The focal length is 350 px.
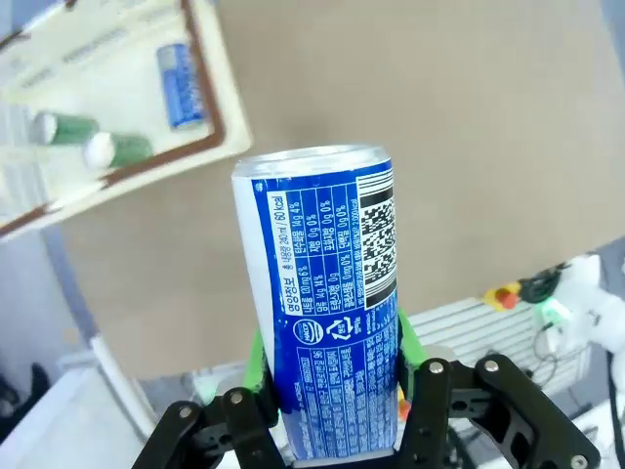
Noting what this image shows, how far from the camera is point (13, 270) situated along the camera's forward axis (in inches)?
57.80

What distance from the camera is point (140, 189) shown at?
52.2 centimetres

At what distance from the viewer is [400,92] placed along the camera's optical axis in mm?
505

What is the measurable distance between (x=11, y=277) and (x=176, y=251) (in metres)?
1.77

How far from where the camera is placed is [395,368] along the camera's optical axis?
124 mm

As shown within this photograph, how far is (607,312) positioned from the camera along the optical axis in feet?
1.84

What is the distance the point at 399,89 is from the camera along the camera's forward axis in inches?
19.81

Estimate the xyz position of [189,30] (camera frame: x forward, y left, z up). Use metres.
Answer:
(0.286, 0.119, 0.201)

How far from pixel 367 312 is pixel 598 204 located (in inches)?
29.05

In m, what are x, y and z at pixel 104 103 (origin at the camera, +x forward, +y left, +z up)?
(0.479, 0.340, 0.223)

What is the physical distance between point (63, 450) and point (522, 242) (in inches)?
75.23

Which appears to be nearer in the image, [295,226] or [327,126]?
[295,226]

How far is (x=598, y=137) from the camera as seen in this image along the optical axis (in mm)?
530

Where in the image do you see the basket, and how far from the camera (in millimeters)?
[210,108], 302 millimeters

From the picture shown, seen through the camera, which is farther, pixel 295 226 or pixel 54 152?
pixel 54 152

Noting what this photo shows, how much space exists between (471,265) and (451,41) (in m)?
0.38

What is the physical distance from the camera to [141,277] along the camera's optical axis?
0.56m

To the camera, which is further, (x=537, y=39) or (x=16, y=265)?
(x=16, y=265)

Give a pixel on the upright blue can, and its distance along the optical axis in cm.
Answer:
(327,323), 10.6 cm
